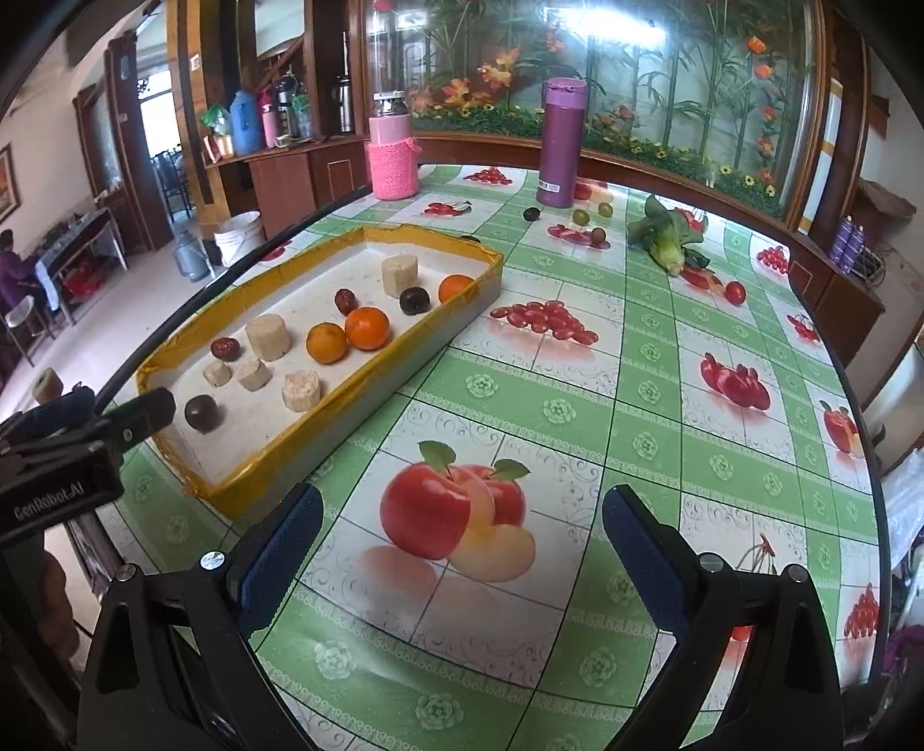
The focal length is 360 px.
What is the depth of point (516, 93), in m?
1.004
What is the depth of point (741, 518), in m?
0.174
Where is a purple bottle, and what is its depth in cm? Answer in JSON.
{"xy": [566, 95], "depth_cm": 36.8}
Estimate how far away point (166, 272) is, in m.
2.022
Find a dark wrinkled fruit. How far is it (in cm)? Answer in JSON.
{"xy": [415, 301], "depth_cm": 29.5}
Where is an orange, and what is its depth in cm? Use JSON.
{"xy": [367, 327], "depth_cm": 25.8}
